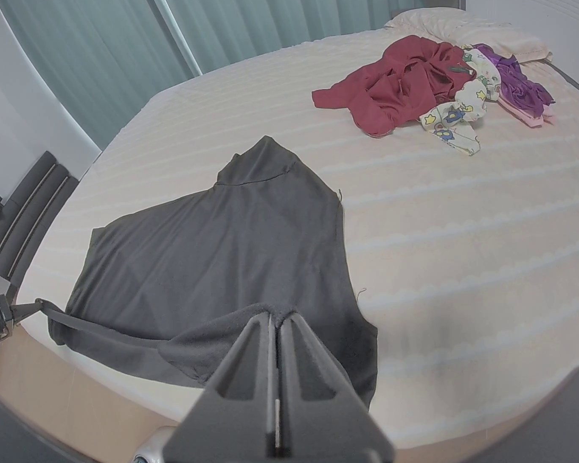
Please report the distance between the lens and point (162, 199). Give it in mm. 470
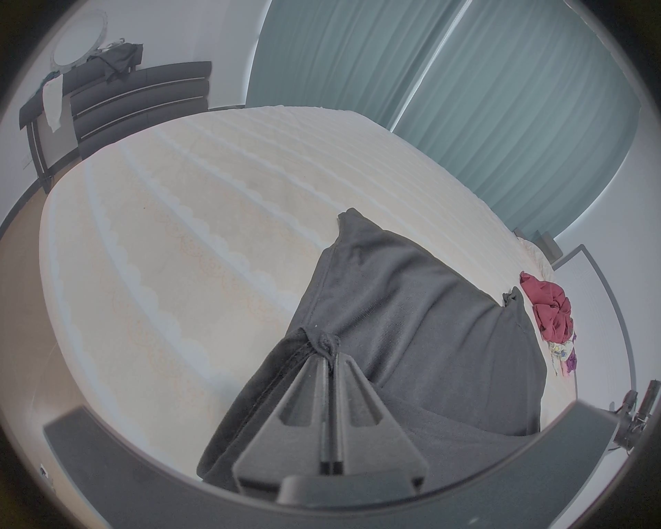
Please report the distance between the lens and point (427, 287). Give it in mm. 204
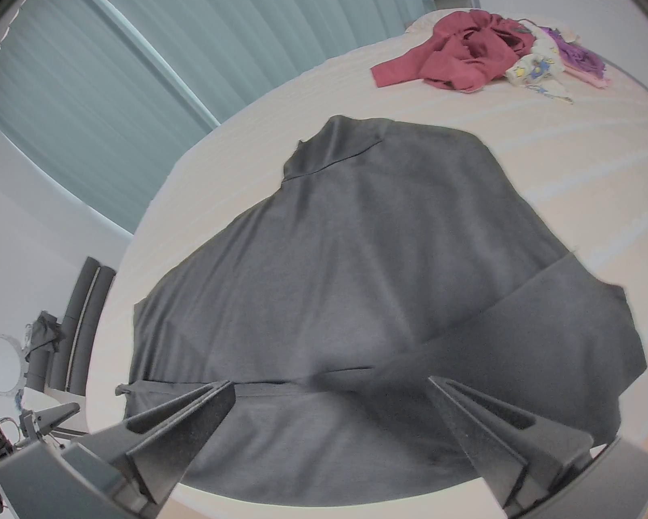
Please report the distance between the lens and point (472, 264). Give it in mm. 136
